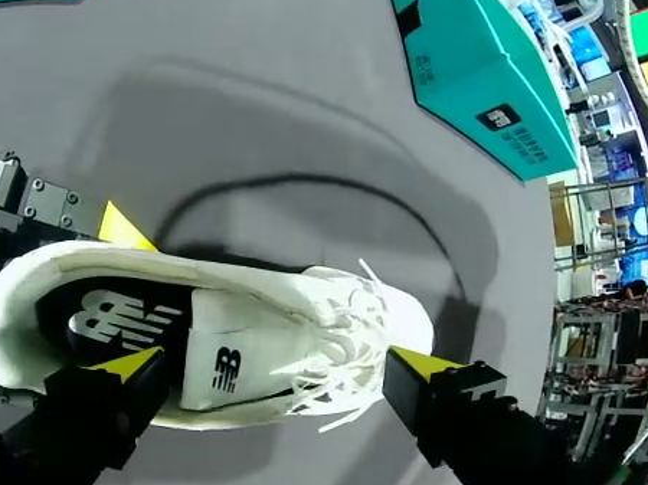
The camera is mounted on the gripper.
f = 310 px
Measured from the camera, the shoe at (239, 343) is 4.4 in away.
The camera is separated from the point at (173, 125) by 7.6 in.
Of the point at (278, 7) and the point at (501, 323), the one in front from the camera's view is the point at (278, 7).
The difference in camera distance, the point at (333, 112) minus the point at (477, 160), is -5.8 in.
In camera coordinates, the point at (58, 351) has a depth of 4.1 in.
